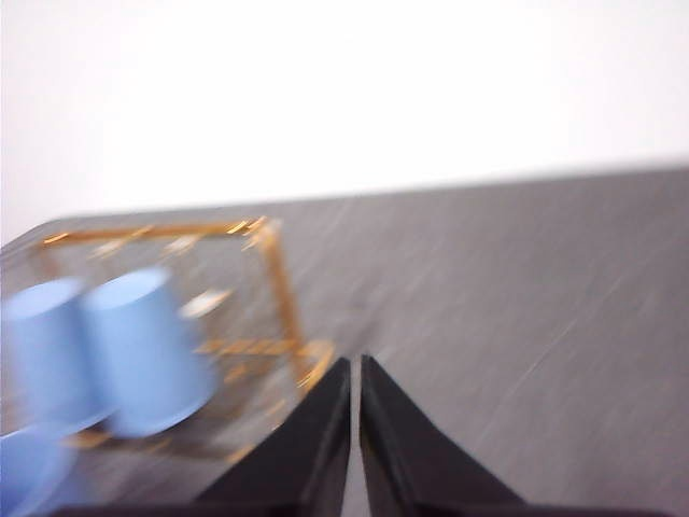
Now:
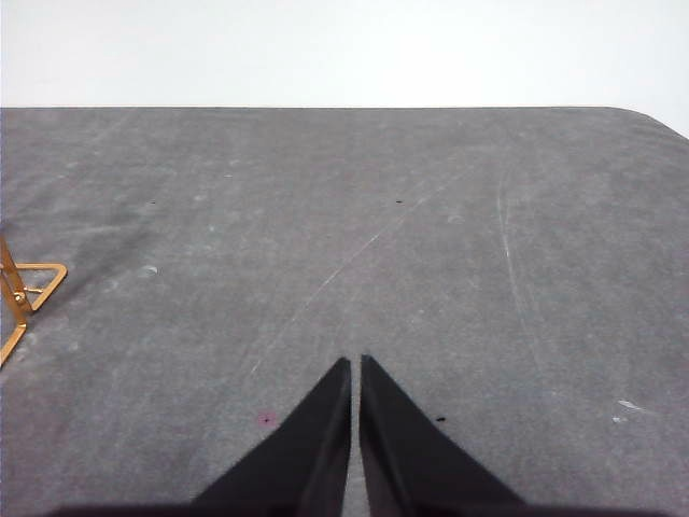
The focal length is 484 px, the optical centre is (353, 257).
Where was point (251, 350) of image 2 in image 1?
[477, 433]
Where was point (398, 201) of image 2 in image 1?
[600, 278]
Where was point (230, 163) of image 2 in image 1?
[437, 245]
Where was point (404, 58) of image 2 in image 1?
[598, 121]
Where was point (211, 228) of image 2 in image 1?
[429, 314]
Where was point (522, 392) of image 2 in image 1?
out of view
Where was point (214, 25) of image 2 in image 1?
[416, 120]
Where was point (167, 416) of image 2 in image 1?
hidden
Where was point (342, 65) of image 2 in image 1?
[534, 136]
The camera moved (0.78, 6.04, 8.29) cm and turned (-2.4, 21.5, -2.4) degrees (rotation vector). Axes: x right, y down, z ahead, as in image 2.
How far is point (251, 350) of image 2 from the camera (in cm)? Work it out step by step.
Match in image 1: (477, 433)
Lens distortion: small
With the camera's turn undone = (477, 433) rotated by (2.4, -21.5, 2.4) degrees = (285, 408)
Parallax in y = 408 − 350 = 58 px
Pixels from centre = 408 − 257 = 151 px
Depth = (focal length × move down − pixels from centre × move ahead) ÷ parallax = (484 × 6.04 − 151 × 8.29) ÷ 58 = (2923.36 − 1251.79) ÷ 58 = 1671.57 ÷ 58 = 28.8 cm
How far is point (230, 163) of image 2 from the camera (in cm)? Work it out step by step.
Match in image 1: (437, 245)
Lens distortion: small
With the camera's turn undone = (437, 245) rotated by (2.4, -21.5, 2.4) degrees = (254, 224)
Parallax in y = 224 − 163 = 61 px
Pixels from centre = 224 − 257 = -33 px
Depth = (focal length × move down − pixels from centre × move ahead) ÷ parallax = (484 × 6.04 − (-33) × 8.29) ÷ 61 = (2923.36 − (-273.57)) ÷ 61 = 3196.93 ÷ 61 = 52.4 cm
